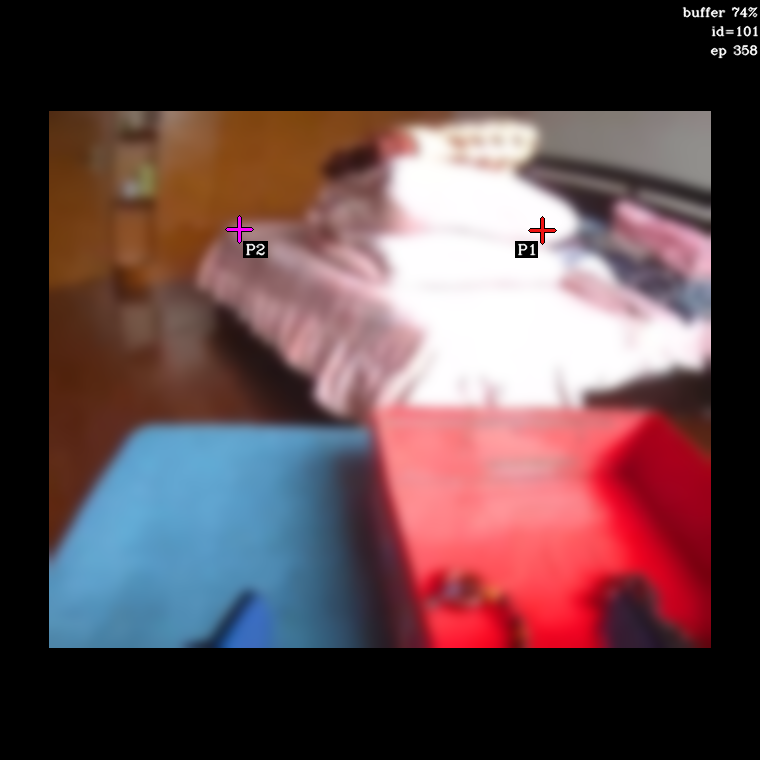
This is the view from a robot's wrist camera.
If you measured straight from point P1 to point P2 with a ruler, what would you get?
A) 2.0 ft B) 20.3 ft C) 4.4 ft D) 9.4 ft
C

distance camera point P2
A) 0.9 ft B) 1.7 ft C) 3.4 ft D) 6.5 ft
D

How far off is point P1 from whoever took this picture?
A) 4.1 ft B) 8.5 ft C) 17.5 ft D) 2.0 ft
A

